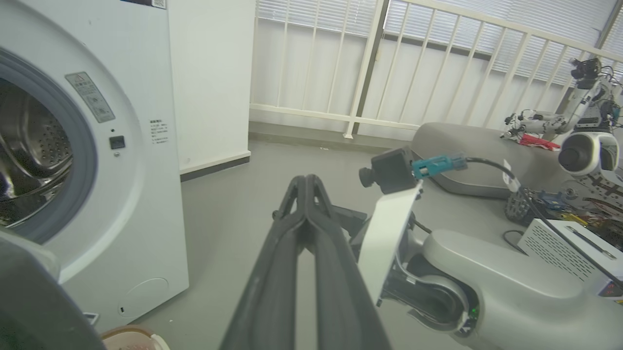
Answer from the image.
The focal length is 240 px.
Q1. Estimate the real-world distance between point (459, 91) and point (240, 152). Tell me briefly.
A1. Point (459, 91) and point (240, 152) sit about 1.70m from each other.

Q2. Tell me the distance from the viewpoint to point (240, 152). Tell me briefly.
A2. The camera sees point (240, 152) at a depth of 1.41m.

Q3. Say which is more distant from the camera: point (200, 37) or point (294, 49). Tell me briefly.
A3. Comparing point (200, 37) with point (294, 49), the object at greater depth is point (294, 49).

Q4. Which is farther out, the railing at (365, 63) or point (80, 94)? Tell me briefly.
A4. As for the railing at (365, 63) and point (80, 94), the farther away is the railing at (365, 63).

